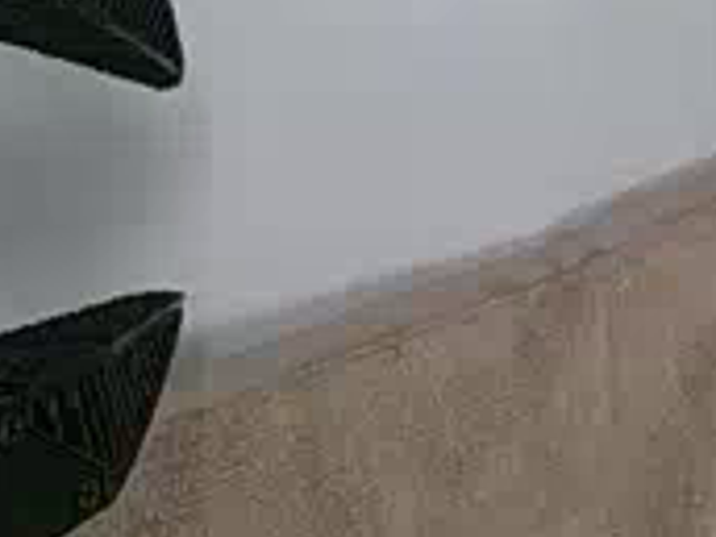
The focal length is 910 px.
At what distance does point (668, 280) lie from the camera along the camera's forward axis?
1.083 feet

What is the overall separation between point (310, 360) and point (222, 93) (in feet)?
0.253

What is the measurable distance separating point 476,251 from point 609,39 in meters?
0.098

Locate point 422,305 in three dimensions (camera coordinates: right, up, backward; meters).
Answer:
(0.021, -0.011, -0.281)

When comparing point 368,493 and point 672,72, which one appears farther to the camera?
point 672,72

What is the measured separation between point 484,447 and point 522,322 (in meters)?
0.042

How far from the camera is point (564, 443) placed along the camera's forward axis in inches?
12.02

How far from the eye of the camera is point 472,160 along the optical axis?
290 mm

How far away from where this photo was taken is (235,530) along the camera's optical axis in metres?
0.250

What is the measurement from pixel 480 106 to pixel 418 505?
0.415 feet

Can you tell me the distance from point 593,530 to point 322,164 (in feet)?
0.524

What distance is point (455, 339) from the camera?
282 mm

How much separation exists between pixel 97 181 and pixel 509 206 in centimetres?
13.2

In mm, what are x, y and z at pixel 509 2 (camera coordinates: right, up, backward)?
(51, 90, -293)

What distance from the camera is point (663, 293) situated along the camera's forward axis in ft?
1.078

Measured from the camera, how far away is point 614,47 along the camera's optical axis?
1.047 ft

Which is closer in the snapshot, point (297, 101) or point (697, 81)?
point (297, 101)

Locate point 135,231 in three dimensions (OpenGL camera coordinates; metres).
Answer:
(-0.055, 0.010, -0.241)

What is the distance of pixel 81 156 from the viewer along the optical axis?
0.234 m

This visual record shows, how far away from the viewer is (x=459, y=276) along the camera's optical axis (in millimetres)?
291

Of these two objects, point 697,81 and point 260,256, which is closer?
point 260,256
